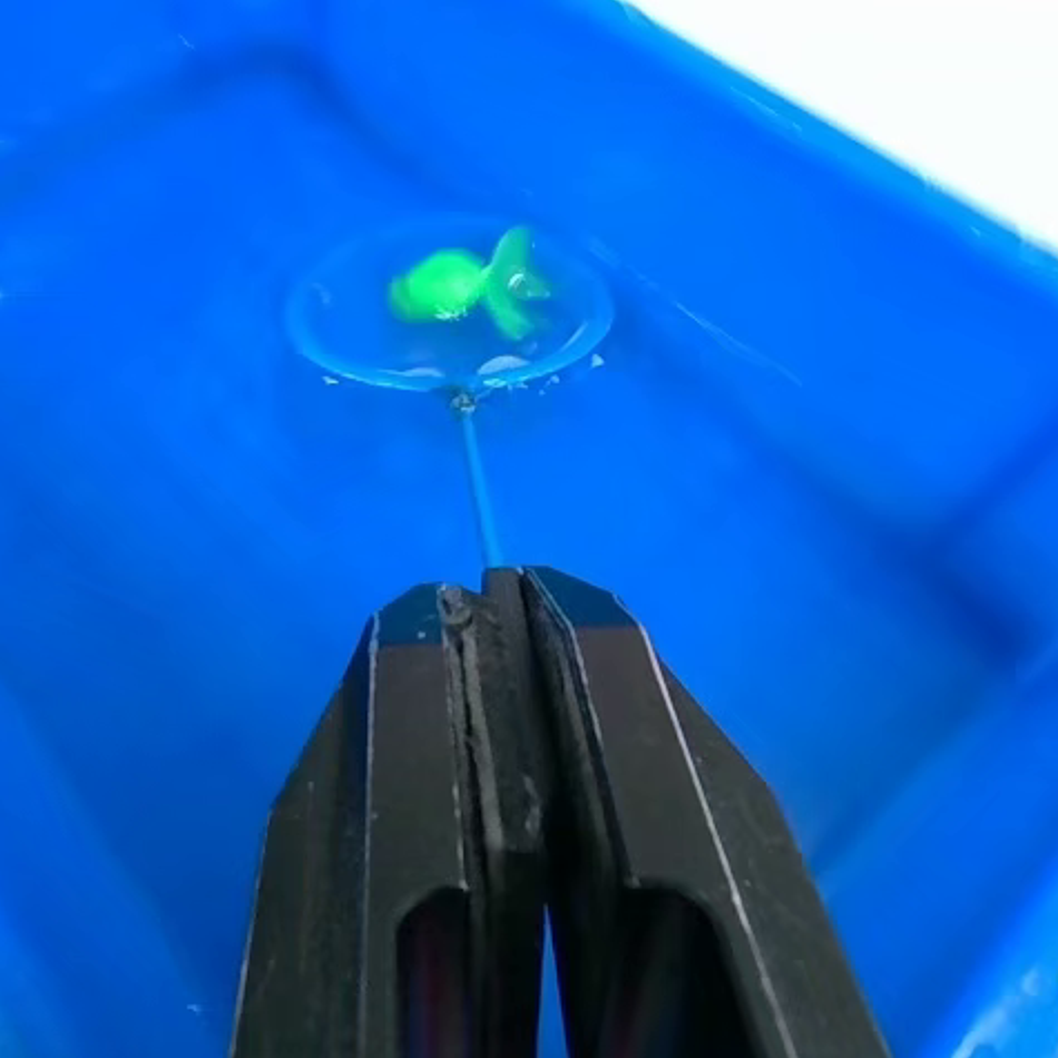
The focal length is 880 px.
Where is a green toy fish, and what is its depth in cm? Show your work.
Pixel: (453, 281)
Endpoints: (402, 319), (538, 276)
Apparent size = √((538 − 402)² + (319 − 276)²) = 143 px
Real size ≈ 3.3 cm
Distance = focal length × real size ÷ apparent size = 880 × 3.3 ÷ 143 = 20.3 cm
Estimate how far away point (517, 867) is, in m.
0.060
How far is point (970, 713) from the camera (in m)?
0.160
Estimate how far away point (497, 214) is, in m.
0.216
